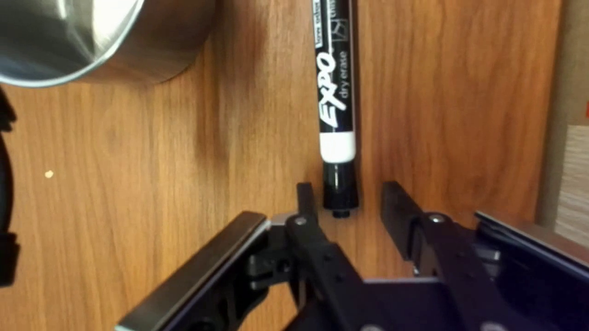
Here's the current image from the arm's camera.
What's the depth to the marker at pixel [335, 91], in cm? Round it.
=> 16 centimetres
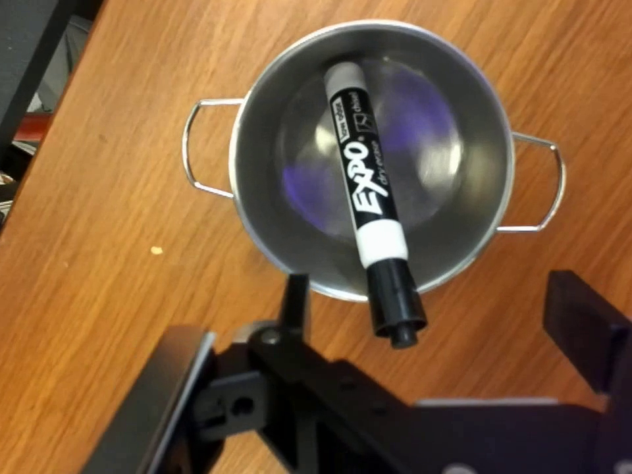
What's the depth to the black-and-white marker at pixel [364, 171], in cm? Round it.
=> 17 centimetres
